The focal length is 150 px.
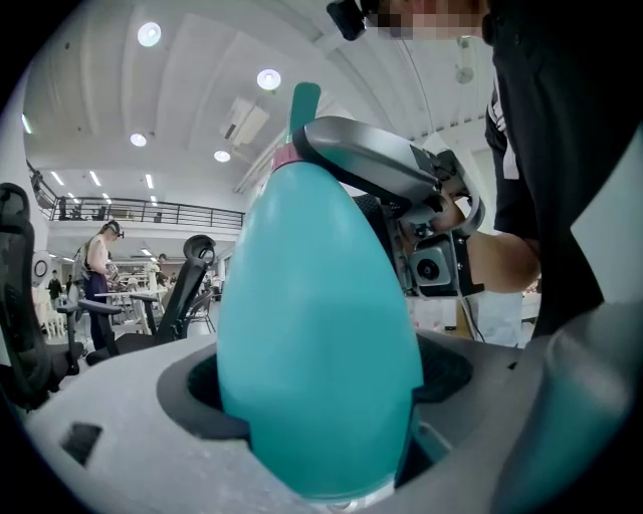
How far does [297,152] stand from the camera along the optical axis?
0.075m

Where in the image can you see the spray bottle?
(318,330)
